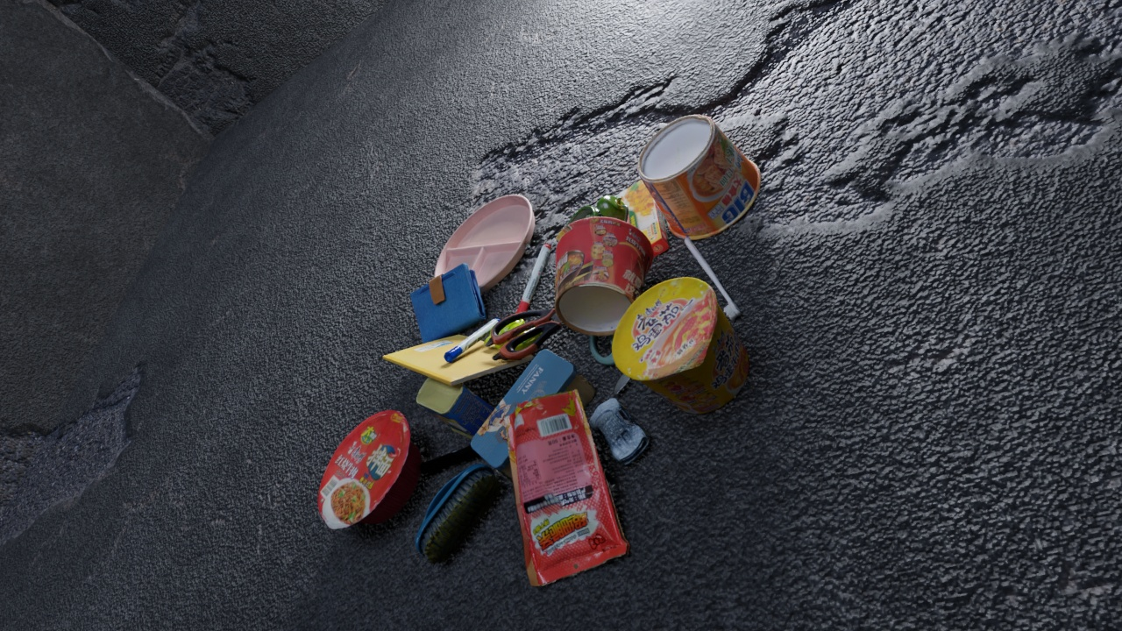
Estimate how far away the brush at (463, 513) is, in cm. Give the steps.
Opposite edges: (489, 466), (421, 554)
Physical span across the view ≈ 14.8 cm
Span in pixels = √((489 - 421)² + (554 - 466)²) = 111 px
Focal length ≈ 800 px
Distance = focal length · physical span / span in pixels = 800 · 14.8 / 111 = 106.7 cm
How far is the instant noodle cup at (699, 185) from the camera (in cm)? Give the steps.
Opposite edges: (667, 124), (727, 228)
Physical span across the view ≈ 16.8 cm
Span in pixels = √((727 - 667)² + (228 - 124)²) = 120 px
Distance = focal length · physical span / span in pixels = 800 · 16.8 / 120 = 112.0 cm
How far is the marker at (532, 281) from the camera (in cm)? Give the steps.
Opposite edges: (549, 240), (521, 312)
Physical span across the view ≈ 12.4 cm
Span in pixels = √((549 - 521)² + (312 - 240)²) = 77 px
Distance = focal length · physical span / span in pixels = 800 · 12.4 / 77 = 128.8 cm
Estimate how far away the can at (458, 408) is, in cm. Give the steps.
Opposite edges: (423, 382), (482, 424)
Physical span across the view ≈ 10.5 cm
Span in pixels = √((482 - 423)² + (424 - 382)²) = 72 px
Distance = focal length · physical span / span in pixels = 800 · 10.5 / 72 = 116.7 cm
